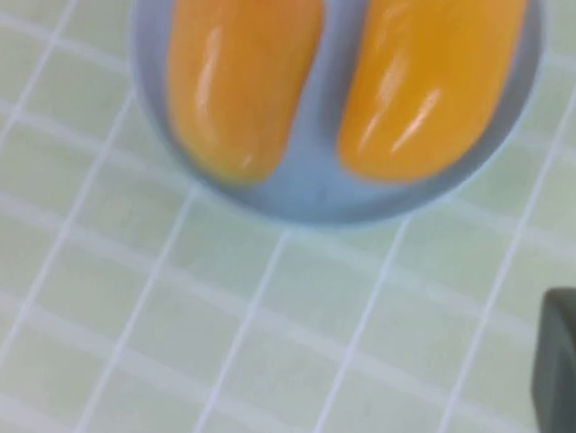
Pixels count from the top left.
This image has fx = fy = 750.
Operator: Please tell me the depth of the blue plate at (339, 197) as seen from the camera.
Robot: 0.349 metres.
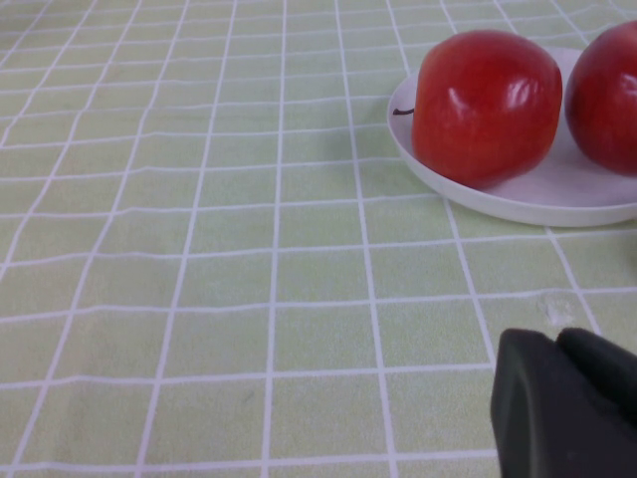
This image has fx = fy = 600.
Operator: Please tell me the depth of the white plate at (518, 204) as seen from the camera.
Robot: 0.306 metres.
